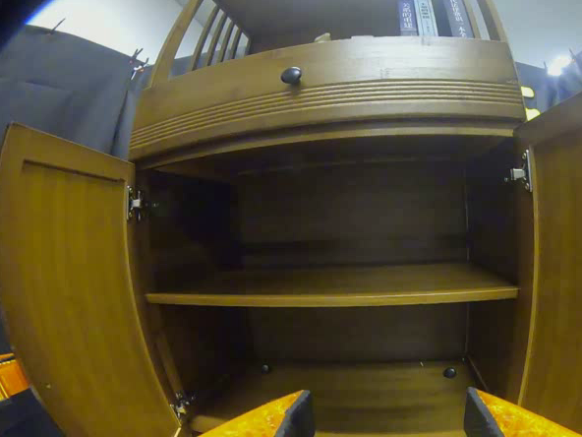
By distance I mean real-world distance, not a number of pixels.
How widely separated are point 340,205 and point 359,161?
0.117 m

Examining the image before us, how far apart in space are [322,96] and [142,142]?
29.0 centimetres

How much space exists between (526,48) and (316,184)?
1279mm

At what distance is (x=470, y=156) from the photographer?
1.639ft

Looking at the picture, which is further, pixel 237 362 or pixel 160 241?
pixel 237 362

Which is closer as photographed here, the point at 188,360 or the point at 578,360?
the point at 578,360

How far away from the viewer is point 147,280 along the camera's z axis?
481mm

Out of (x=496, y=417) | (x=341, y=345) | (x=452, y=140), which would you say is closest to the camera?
(x=496, y=417)

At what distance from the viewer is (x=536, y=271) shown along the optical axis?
254mm

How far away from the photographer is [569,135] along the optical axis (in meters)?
0.186

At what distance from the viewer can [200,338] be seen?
58.2 cm

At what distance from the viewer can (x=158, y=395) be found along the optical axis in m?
0.422

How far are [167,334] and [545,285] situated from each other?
571 mm

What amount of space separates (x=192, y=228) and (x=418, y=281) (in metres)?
0.444

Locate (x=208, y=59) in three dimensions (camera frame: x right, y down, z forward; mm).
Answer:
(-220, -413, 631)

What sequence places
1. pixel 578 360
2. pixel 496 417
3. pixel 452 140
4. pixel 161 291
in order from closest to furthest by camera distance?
pixel 496 417 → pixel 578 360 → pixel 452 140 → pixel 161 291

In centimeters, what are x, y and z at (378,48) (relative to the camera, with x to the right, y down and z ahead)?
(8.8, -25.1, 34.2)

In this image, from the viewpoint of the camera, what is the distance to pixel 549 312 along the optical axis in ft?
0.733

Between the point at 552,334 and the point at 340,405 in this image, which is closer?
the point at 552,334

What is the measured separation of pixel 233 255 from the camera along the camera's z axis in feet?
2.501

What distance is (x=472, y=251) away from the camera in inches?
22.39

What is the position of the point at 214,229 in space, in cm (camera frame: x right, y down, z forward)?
(-17.5, 2.4, 70.3)

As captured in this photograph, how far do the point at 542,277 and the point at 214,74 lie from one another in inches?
20.51
